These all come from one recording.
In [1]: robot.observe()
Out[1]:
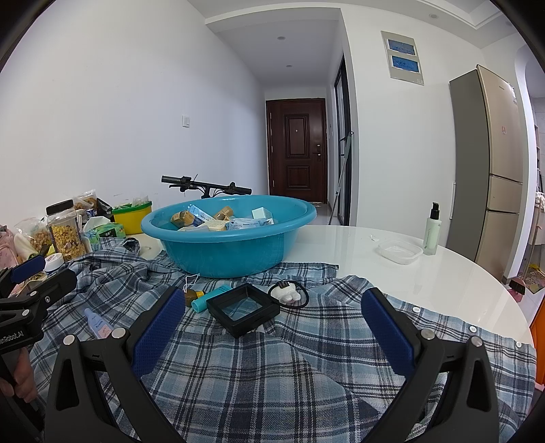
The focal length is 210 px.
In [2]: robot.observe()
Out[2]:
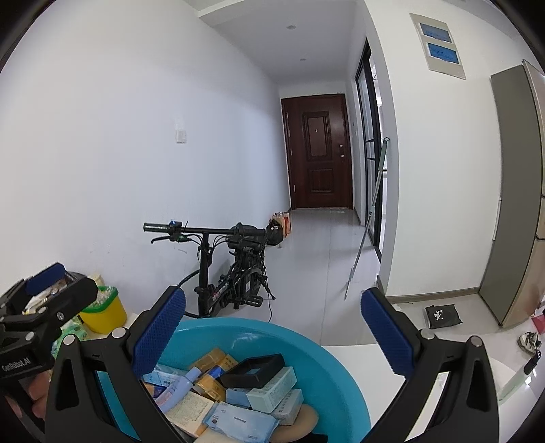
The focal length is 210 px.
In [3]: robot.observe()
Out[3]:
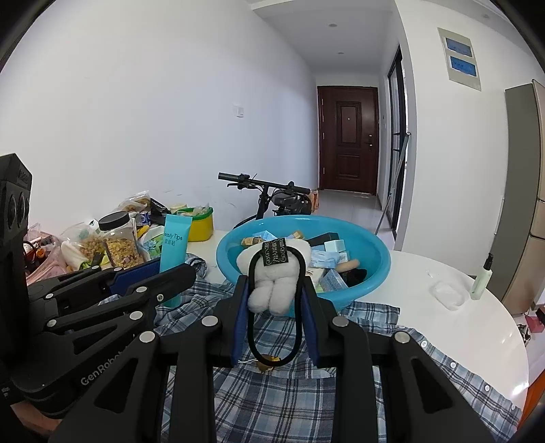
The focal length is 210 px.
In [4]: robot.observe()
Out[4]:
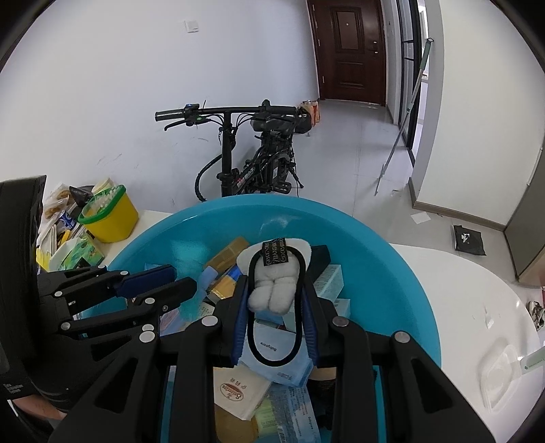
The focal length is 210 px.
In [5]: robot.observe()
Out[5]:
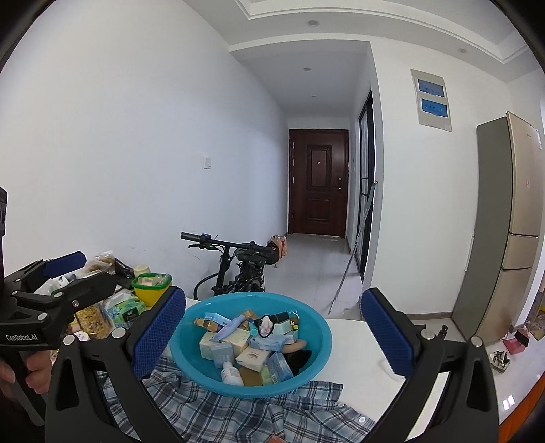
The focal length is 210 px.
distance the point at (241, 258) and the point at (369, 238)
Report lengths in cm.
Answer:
176.4 cm
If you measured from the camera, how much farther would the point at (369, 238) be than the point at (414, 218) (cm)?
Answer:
110.2 cm
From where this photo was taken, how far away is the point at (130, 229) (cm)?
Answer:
83.6 cm
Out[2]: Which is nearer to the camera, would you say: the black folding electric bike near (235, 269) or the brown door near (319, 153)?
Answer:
the black folding electric bike
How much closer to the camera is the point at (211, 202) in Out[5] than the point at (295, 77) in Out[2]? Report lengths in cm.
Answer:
135.6 cm
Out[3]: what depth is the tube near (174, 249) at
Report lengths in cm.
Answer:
14.0 cm
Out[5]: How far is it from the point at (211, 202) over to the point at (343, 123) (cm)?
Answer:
338.0 cm
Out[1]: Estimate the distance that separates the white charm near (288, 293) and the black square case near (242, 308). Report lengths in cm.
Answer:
6.3 cm
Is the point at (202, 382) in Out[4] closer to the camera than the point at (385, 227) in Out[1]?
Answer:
yes
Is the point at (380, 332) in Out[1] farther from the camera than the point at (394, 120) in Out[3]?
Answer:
no
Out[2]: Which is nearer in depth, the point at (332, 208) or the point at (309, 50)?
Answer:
the point at (309, 50)
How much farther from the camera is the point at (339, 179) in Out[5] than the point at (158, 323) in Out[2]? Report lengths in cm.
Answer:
387.9 cm
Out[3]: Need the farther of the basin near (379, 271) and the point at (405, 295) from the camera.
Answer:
the point at (405, 295)
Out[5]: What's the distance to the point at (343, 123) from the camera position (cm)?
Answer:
363.6 cm
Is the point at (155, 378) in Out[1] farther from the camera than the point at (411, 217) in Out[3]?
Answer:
no
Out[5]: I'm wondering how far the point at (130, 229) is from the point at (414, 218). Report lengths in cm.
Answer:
184.1 cm
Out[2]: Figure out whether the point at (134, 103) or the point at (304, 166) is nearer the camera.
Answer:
the point at (134, 103)
